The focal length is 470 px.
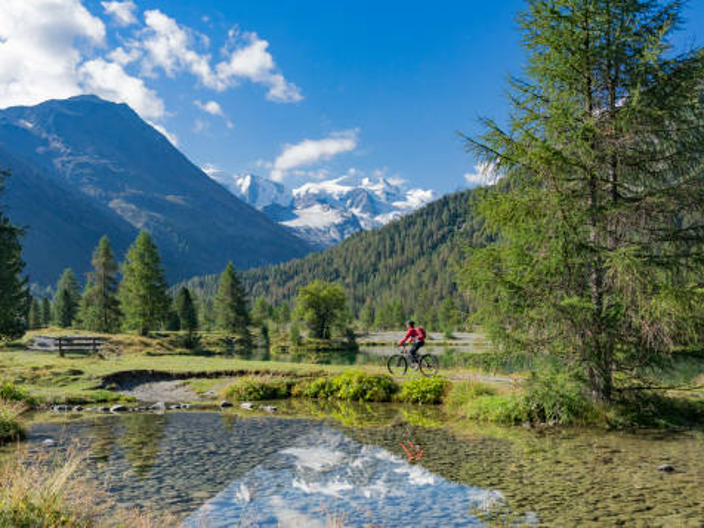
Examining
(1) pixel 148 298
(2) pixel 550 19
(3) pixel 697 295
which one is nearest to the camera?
(3) pixel 697 295

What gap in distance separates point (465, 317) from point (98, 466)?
11.8 meters

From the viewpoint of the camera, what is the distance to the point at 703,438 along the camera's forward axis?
13428 millimetres

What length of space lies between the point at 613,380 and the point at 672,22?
1168 cm

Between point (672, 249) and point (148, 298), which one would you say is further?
point (148, 298)

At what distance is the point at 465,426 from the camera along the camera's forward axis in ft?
53.4

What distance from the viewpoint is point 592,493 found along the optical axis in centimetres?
973

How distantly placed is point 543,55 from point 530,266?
7.18 meters

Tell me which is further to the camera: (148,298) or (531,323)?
(148,298)

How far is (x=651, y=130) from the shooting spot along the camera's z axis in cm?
1444

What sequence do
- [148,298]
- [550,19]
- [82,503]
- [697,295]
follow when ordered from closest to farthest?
[82,503]
[697,295]
[550,19]
[148,298]

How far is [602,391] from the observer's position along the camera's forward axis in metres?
15.3

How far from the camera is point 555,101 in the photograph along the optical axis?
15.7 metres

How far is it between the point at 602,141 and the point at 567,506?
431 inches

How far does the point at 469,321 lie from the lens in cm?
1572

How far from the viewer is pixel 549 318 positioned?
14358 mm

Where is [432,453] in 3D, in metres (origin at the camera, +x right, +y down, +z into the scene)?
(2.31, 5.41, 13.35)

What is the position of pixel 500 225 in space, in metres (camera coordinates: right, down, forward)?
(5.13, -1.32, 16.02)

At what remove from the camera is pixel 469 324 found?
630 inches

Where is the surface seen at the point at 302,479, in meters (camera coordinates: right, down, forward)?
(-1.20, 5.29, 11.57)

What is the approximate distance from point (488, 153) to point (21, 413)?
20.2m

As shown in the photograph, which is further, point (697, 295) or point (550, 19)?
point (550, 19)

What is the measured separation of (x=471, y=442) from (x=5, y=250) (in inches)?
1614
